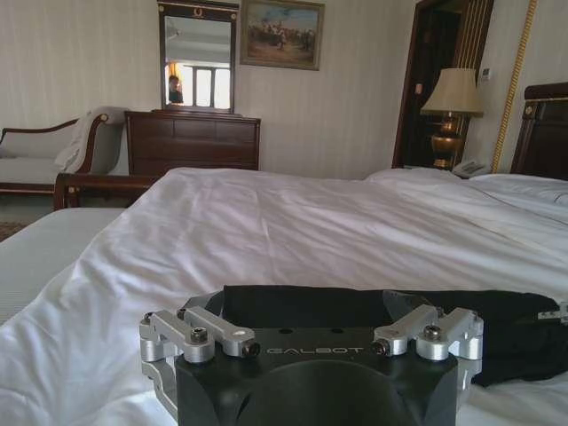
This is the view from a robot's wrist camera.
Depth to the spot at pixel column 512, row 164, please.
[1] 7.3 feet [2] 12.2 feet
1
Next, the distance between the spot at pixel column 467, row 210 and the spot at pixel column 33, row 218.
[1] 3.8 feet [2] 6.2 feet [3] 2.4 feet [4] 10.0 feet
4
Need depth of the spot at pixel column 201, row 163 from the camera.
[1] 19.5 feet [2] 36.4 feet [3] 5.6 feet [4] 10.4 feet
4
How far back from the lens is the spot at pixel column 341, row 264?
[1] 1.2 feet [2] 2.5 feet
2
